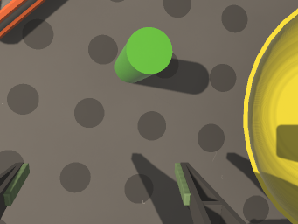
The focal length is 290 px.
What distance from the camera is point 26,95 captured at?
0.674ft

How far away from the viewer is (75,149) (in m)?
0.21

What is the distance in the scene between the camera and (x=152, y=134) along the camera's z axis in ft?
0.74

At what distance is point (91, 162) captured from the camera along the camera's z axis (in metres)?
0.22

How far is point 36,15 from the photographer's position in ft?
0.67

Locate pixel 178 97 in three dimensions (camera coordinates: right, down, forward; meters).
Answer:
(0.022, -0.011, 0.228)

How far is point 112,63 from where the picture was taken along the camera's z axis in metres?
0.22

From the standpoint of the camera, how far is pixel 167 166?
0.23 meters

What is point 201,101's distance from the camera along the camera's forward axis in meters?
0.23

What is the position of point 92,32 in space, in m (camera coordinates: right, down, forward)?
(-0.042, -0.060, 0.214)

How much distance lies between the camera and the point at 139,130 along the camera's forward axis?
0.22m

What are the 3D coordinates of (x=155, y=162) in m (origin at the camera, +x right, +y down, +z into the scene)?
(0.004, 0.039, 0.227)
